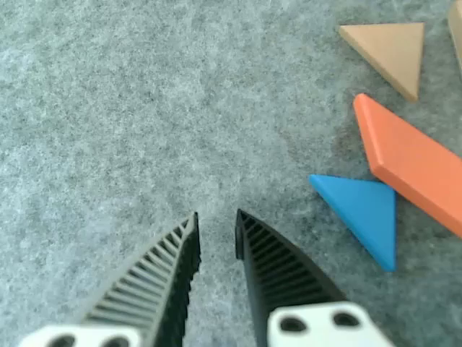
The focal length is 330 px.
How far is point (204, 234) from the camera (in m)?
0.132
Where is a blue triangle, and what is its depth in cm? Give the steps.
Pixel: (364, 210)
Opposite edges: (348, 226), (392, 189)
Size in pixels = √((392 - 348)² + (226 - 189)²) = 57 px
Actual size ≈ 2.1 cm
Depth = focal length × actual size / size in pixels = 330 × 2.1 / 57 = 12.2 cm
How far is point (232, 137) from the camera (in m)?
0.136
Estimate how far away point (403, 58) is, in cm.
13.2
